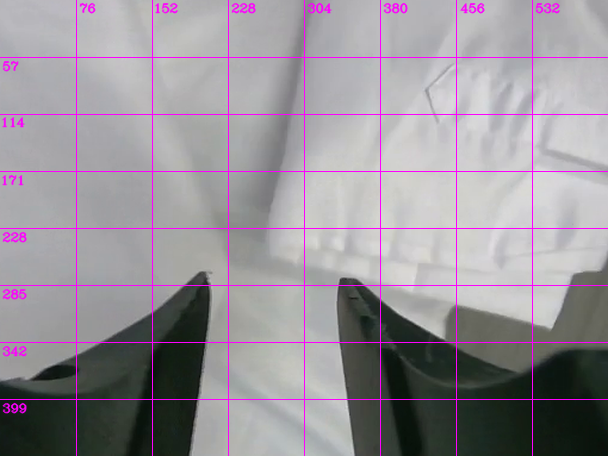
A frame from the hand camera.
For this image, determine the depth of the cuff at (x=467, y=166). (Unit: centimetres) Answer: 24.7 cm.
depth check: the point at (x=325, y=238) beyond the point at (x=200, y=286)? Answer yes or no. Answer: Yes.
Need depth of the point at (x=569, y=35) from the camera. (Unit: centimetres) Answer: Depth: 24.4 cm.
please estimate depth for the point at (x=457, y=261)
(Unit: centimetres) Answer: I'd estimate 25.5 cm.
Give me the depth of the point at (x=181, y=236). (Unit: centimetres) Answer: 22.7 cm or so.
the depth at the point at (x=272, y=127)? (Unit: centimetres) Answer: About 22.7 cm.
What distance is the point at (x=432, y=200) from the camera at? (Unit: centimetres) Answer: Roughly 24.8 cm.
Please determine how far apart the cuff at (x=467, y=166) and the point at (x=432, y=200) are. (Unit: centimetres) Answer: Close to 2.5 cm.
